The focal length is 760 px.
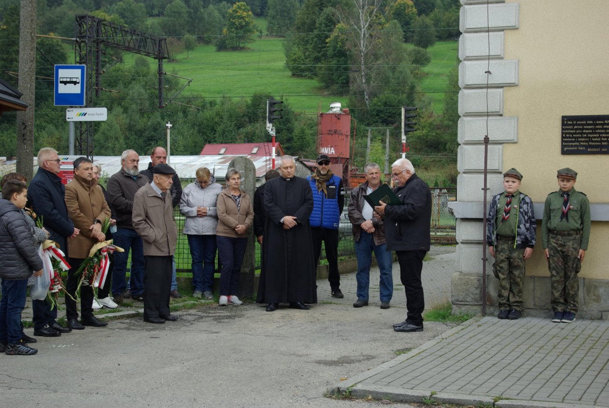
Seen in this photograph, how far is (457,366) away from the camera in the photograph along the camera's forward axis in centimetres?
668

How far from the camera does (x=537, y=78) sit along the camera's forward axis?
375 inches

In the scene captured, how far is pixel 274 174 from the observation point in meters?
11.5

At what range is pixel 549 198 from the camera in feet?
30.0

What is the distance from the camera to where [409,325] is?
8773mm

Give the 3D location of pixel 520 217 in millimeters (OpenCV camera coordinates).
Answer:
(2633, 162, 9266)

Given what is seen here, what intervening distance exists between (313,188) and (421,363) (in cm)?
489

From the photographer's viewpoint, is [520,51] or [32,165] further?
[32,165]

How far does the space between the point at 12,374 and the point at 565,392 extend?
177 inches

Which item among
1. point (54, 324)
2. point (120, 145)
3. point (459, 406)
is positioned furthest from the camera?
point (120, 145)

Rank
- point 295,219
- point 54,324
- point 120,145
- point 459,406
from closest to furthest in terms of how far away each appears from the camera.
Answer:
point 459,406 → point 54,324 → point 295,219 → point 120,145

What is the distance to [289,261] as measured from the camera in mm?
10484

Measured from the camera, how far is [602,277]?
9250 millimetres

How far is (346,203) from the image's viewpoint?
18.1 m

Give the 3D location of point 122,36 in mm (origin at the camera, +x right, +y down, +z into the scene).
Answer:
(-7790, -7188, 32656)

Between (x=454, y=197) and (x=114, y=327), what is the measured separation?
22937 millimetres

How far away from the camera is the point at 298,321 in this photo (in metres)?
9.52

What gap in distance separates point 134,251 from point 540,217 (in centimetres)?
546

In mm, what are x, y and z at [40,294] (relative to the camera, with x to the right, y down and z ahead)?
(-2709, 928, 7812)

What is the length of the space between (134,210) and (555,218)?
5.06 meters

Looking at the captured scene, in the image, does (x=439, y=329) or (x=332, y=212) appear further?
(x=332, y=212)

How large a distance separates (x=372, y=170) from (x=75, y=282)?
14.7 ft

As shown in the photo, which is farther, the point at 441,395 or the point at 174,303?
the point at 174,303
